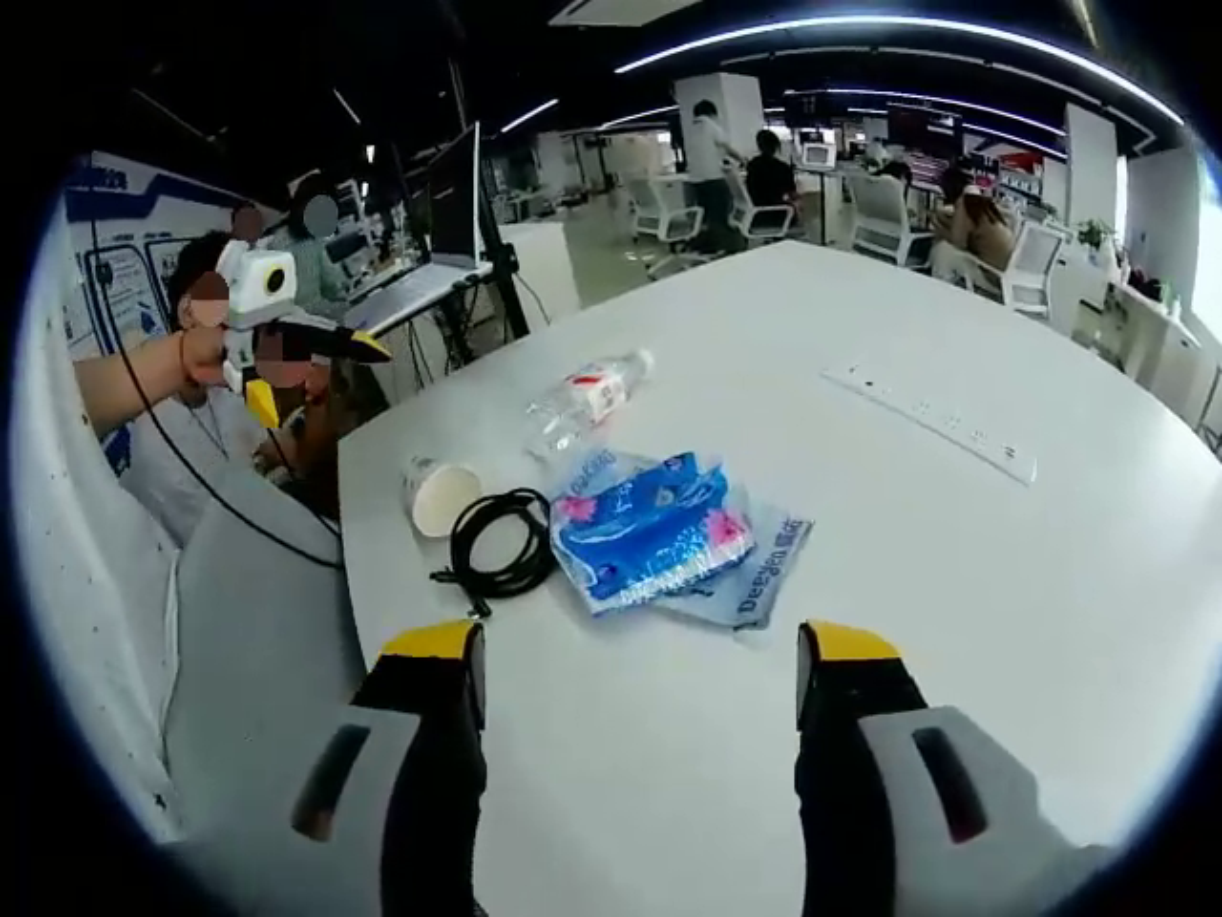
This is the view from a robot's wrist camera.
A straight line from the paper cup at (x=440, y=488) to the bottle at (x=575, y=405) would be 156 mm long.
The true width of the bottle is 59 mm.
The longest measurement of the bottle is around 149 mm.
